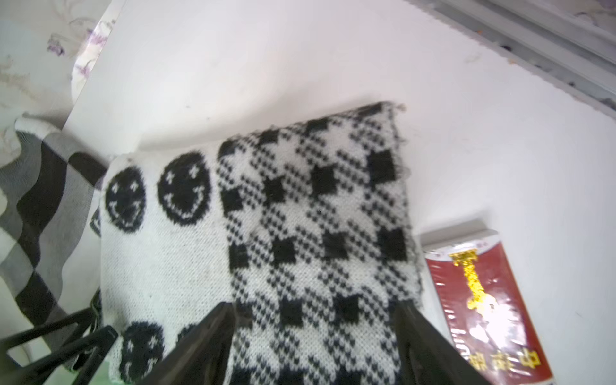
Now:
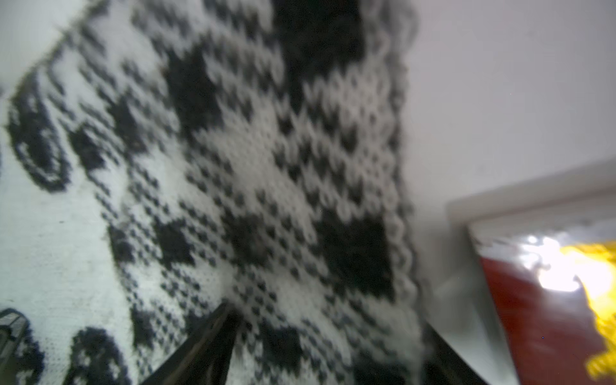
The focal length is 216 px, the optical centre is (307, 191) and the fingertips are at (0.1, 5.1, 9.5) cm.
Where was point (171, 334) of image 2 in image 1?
[267, 315]
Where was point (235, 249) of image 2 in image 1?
[326, 250]
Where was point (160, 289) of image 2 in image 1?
[265, 283]
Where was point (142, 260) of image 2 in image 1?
[255, 265]
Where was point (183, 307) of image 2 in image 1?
[280, 294]
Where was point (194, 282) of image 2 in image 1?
[291, 275]
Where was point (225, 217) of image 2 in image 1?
[324, 234]
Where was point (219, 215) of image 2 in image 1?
[321, 233]
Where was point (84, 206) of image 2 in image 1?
[210, 233]
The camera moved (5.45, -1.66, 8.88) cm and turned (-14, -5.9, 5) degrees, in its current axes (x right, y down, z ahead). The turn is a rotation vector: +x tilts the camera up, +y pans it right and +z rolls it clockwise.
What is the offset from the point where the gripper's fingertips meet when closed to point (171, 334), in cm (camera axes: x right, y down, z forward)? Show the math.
In image 1: (267, 315)
Lens distortion: small
Corrected for the turn = (267, 315) rotated by (14, 5.9, -5) degrees = (300, 253)
Disparity in x = 300 - 171 = 129 px
Pixels from centre = 300 - 307 = -7 px
Depth = (focal length * move right - pixels from centre * move ahead) / disparity = (216 * 5.45 - (-7) * 8.88) / 129 = (1177.2 - (-62.16)) / 129 = 1239.36 / 129 = 9.6 cm
Right of the camera: about -6.1 cm
Down from the camera: about 5.9 cm
Offset = (right, down, depth) - fingertips = (-6.1, 5.9, 9.6) - (0.1, 5.1, 9.5) = (-6.2, 0.8, 0.1) cm
Between the fingers? no
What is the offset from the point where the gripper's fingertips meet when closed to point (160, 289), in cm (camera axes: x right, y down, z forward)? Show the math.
In image 1: (265, 283)
Lens distortion: small
Corrected for the turn = (265, 283) rotated by (14, 5.9, -5) degrees = (295, 227)
Disparity in x = 295 - 160 = 135 px
Pixels from centre = 295 - 307 = -12 px
Depth = (focal length * move right - pixels from centre * move ahead) / disparity = (216 * 5.45 - (-12) * 8.88) / 135 = (1177.2 - (-106.56)) / 135 = 1283.76 / 135 = 9.5 cm
Right of the camera: about -6.5 cm
Down from the camera: about 4.0 cm
Offset = (right, down, depth) - fingertips = (-6.5, 4.0, 9.5) - (0.1, 5.1, 9.5) = (-6.6, -1.1, 0.0) cm
Between the fingers? no
